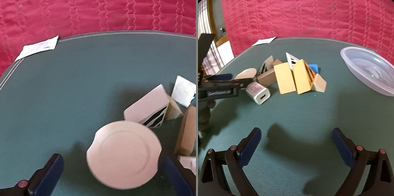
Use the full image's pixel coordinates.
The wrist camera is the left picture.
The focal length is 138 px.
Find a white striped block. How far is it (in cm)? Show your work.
Pixel: (147, 109)
Edge pixels: (140, 98), (160, 125)
Span in the image = √((160 − 140)² + (125 − 98)²) = 34 px
True span ≈ 3.9 cm
Depth = focal length × true span ÷ span in the image = 138 × 3.9 ÷ 34 = 15.8 cm
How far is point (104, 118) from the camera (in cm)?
17.2
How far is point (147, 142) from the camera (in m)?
0.12
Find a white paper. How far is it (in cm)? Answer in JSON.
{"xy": [38, 48], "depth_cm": 35.9}
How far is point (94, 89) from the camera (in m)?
0.21
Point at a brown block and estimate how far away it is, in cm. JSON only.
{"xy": [187, 131], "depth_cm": 12.2}
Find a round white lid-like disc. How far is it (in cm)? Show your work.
Pixel: (124, 156)
Edge pixels: (88, 149), (158, 162)
Span in the image = √((158 − 88)² + (162 − 149)²) = 71 px
True span ≈ 6.3 cm
Depth = focal length × true span ÷ span in the image = 138 × 6.3 ÷ 71 = 12.2 cm
